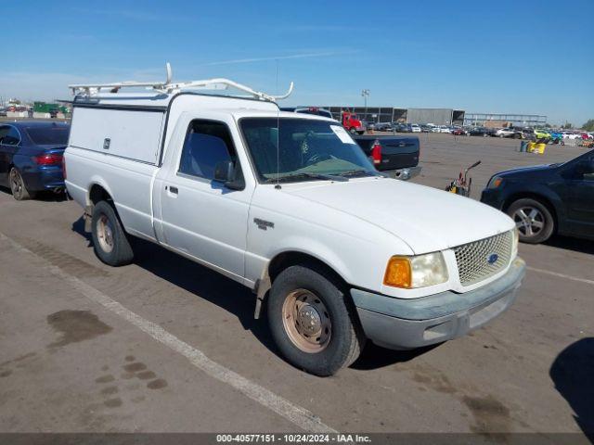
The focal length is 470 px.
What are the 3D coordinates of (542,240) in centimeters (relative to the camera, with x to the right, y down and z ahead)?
(386, 28, 742)

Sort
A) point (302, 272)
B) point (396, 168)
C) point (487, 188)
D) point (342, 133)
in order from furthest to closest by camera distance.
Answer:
point (396, 168)
point (487, 188)
point (342, 133)
point (302, 272)

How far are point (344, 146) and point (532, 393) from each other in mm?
2724

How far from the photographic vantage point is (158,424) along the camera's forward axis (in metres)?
2.95

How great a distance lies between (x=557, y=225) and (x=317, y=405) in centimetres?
573

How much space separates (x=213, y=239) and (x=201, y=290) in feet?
4.24

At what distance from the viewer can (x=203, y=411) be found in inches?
122

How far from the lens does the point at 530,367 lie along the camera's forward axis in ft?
12.3

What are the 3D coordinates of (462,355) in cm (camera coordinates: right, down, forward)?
(137, 110, 392)

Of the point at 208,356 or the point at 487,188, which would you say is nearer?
the point at 208,356

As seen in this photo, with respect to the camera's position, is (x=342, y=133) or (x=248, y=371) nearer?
(x=248, y=371)

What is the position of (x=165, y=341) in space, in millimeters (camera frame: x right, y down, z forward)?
(-1119, 1017, 4023)

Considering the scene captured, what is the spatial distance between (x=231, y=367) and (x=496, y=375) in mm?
2039

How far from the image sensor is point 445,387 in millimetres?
3453

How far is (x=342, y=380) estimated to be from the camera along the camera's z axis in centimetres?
350

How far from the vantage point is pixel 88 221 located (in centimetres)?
611

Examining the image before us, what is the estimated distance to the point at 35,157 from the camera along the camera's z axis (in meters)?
9.23

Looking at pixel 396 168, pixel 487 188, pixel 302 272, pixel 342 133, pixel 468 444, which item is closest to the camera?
pixel 468 444

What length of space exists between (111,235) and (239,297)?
6.25 ft

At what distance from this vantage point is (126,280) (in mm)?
5469

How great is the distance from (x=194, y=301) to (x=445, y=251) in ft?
9.21

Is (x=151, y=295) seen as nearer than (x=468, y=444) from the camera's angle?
No

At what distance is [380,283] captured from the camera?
3000 mm
